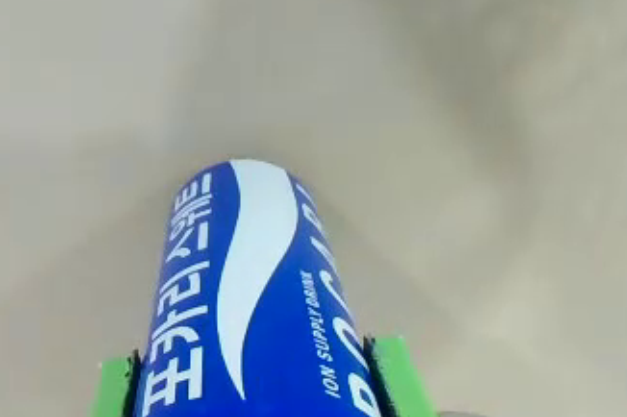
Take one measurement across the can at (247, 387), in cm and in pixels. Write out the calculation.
True span ≈ 4.3 cm
Endpoints: (137, 387), (372, 387)
Span in the image = 372 − 137 = 235 px
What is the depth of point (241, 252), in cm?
15.6
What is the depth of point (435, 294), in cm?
24.7
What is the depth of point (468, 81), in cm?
21.8
